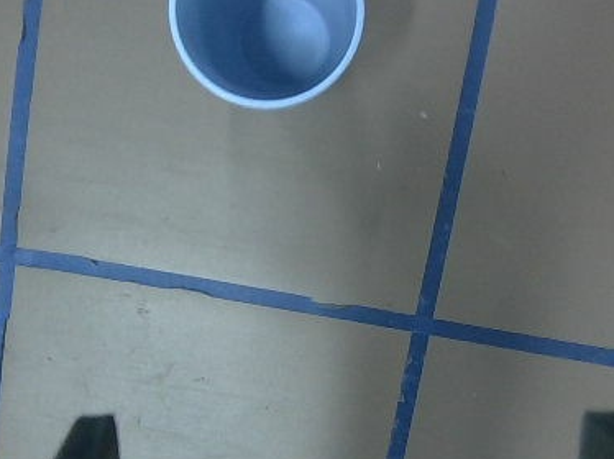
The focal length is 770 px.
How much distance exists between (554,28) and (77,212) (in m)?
0.275

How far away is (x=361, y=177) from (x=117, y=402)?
191 millimetres

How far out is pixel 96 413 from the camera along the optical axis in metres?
0.444

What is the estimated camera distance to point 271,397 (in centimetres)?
43.8

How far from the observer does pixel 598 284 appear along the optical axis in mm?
422

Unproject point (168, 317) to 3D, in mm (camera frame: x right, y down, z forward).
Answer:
(-79, 50, 434)

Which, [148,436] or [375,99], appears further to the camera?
[148,436]

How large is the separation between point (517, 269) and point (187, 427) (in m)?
0.208

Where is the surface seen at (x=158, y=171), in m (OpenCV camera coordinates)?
(-0.082, -0.032, 0.423)

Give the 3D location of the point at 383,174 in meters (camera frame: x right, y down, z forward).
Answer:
(0.041, -0.030, 0.419)

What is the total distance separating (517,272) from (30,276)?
10.76 inches

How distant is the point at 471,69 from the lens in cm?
40.9

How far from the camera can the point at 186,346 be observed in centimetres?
43.6

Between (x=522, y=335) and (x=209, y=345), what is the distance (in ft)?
0.576

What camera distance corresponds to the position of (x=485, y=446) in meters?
0.437

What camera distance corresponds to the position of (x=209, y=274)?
0.430 metres

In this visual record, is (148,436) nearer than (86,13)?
No

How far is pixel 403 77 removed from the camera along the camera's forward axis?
1.349 feet

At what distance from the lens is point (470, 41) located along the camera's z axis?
1.337 ft

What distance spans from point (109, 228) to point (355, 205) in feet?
0.453
